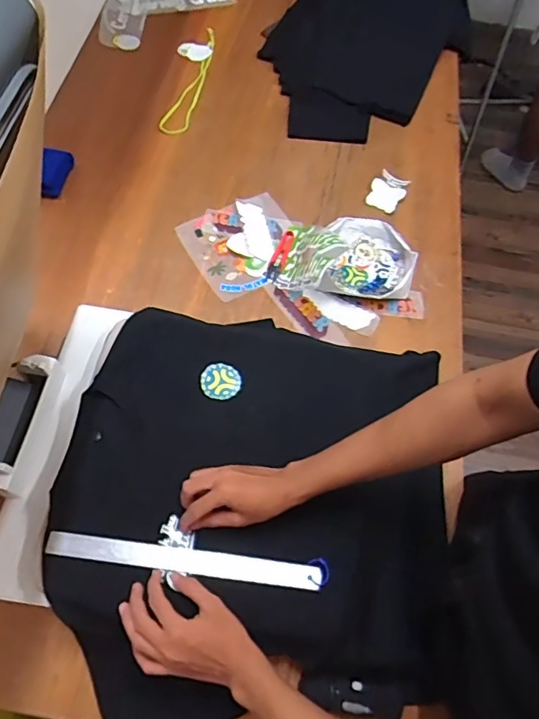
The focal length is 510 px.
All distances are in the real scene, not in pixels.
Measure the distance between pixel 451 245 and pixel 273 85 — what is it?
55.1 cm

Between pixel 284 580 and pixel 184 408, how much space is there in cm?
26.1

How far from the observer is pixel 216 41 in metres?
1.236

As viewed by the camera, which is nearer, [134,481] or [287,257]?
[134,481]

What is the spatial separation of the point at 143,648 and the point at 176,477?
7.88 inches

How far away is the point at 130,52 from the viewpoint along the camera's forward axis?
1.195 meters

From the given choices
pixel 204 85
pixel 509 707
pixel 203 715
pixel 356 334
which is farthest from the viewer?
pixel 204 85

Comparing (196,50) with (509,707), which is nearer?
(509,707)

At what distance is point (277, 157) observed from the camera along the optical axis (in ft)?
3.541

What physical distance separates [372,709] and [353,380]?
0.415m

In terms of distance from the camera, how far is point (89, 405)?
691 mm

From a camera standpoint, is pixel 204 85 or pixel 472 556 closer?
pixel 472 556

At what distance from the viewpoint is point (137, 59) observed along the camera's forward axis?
3.941ft

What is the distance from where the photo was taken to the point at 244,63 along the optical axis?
120.6 cm

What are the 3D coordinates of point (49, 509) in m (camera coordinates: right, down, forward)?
(-0.270, 0.184, 0.628)

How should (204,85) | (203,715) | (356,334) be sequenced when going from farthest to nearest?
(204,85)
(356,334)
(203,715)

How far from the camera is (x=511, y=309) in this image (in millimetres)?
1953

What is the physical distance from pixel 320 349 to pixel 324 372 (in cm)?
4.1

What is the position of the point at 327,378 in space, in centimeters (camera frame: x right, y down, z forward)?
(8.4, 2.7, 74.0)

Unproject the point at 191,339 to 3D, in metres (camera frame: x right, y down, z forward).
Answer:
(-0.115, -0.029, 0.752)

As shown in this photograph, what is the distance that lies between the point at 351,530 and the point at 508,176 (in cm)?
229.4

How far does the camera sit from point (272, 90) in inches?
45.96

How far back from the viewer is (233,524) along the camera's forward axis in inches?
24.42
